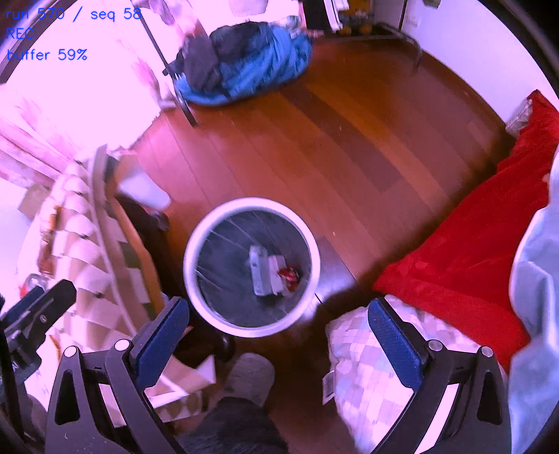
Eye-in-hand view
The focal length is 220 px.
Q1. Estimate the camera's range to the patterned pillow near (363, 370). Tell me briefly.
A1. About 8.2 in from the camera.

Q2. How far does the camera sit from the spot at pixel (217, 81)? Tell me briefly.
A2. Approximately 24.6 in.

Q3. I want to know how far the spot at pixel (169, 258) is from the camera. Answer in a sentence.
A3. It's 26.9 in away.

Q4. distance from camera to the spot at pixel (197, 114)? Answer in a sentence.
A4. I'd estimate 32.7 in.

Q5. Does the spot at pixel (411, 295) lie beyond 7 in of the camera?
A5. Yes.

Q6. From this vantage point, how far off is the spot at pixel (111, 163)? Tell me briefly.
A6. Depth: 17.1 in.

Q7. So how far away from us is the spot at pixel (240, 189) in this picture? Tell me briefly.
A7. Around 27.8 in.

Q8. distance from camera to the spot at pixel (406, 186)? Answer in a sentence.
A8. It's roughly 24.8 in from the lens.

